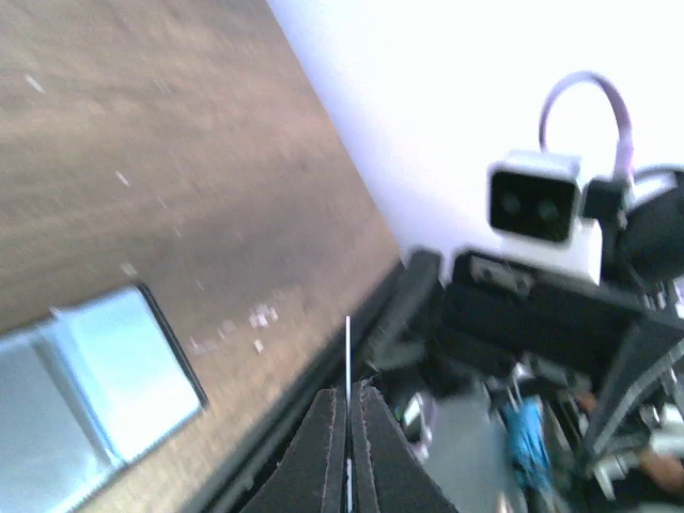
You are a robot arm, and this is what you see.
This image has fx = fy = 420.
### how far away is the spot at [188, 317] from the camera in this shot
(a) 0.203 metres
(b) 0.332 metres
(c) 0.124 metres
b

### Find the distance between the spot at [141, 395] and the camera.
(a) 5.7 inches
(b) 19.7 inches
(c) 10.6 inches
c

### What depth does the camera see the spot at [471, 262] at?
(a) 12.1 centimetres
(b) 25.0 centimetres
b

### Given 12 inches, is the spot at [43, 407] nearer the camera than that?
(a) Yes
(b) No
a

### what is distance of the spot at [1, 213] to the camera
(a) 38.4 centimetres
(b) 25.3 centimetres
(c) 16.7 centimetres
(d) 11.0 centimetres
b

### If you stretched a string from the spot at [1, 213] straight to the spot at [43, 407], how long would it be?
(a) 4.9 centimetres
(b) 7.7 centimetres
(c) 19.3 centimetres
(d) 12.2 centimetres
d

